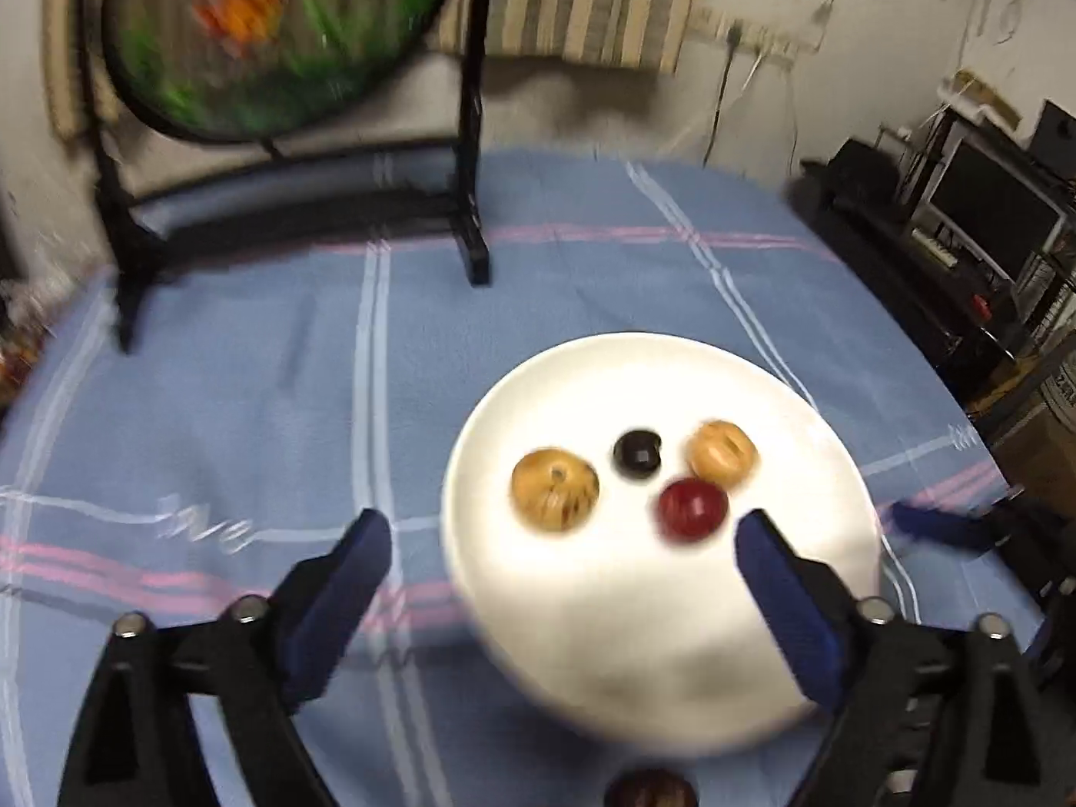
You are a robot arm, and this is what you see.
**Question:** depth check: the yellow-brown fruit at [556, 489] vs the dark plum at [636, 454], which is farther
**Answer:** dark plum

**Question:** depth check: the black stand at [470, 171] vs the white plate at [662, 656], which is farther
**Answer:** black stand

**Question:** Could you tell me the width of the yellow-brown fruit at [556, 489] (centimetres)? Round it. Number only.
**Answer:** 4

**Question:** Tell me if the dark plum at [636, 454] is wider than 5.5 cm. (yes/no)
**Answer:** no

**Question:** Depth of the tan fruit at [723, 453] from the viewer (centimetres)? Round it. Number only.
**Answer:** 26

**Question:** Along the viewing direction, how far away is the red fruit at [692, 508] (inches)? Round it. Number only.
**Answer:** 9

